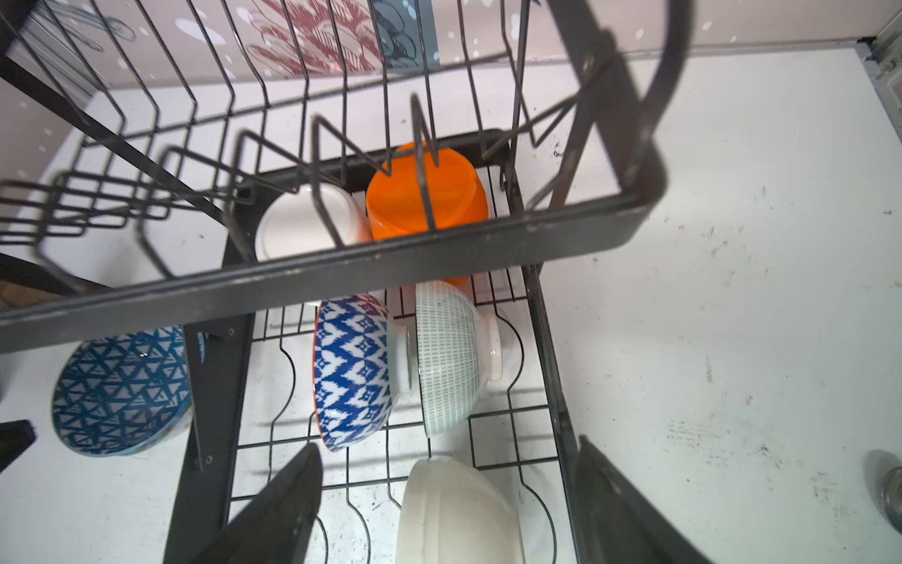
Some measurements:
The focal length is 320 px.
Query: Which way should the blue triangle-patterned bowl near <120, 390> slide to get farther from the centre of the photo, right or left?
Result: left
Query: For a narrow frame that holds only half the photo, right or left, which half should go in so the part of the blue triangle-patterned bowl near <120, 390> is excluded?
Result: right
